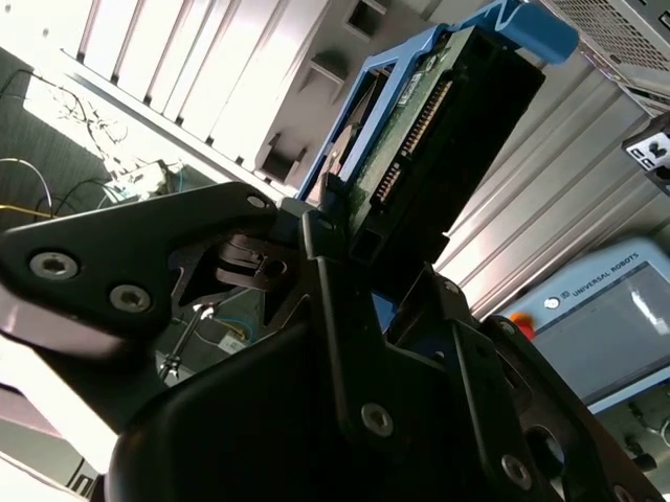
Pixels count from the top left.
Q: What's the camera's distance to the disk located at (441,136)?
a. 171 mm
b. 117 mm
c. 81 mm
d. 249 mm
A: b
Q: Out of the teach pendant located at (598,315) and the spot at (38,131), which is closer in?
a. the spot at (38,131)
b. the teach pendant located at (598,315)
A: b
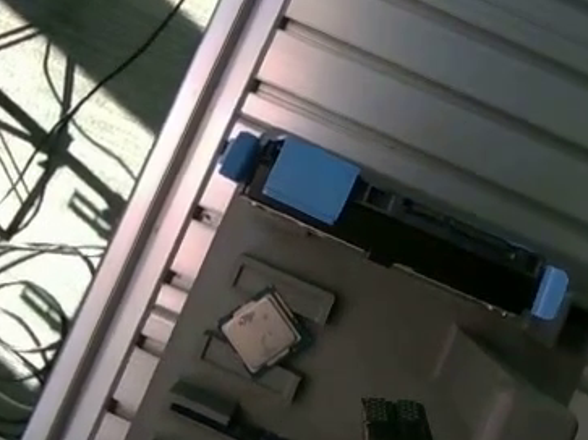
Q: What's the camera's distance to the disk located at (387,228)?
a. 81 mm
b. 50 mm
c. 208 mm
d. 130 mm
A: c
Q: Out of the spot at (94,115) and the processor chip located at (258,332), which is closer in?
a. the processor chip located at (258,332)
b. the spot at (94,115)
A: a
